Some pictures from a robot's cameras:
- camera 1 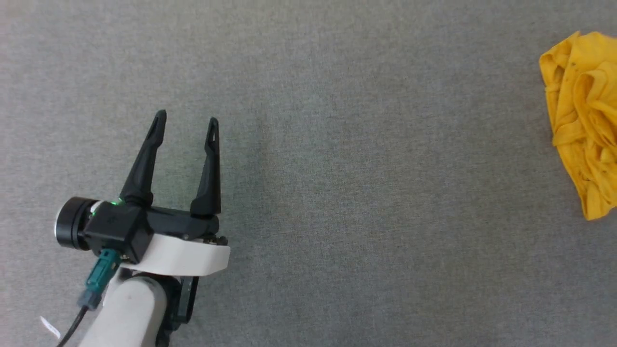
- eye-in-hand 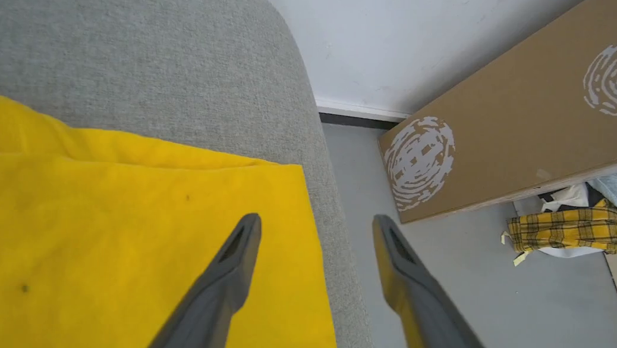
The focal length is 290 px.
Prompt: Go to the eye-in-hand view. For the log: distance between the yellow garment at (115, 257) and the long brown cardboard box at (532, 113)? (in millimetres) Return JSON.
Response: {"result_mm": 601}

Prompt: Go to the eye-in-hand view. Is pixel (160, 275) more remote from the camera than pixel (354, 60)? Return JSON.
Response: {"result": false}

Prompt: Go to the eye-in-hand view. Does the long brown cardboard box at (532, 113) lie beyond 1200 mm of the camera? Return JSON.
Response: {"result": false}

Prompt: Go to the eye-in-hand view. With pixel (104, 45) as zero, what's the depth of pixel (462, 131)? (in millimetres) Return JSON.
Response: {"result_mm": 407}

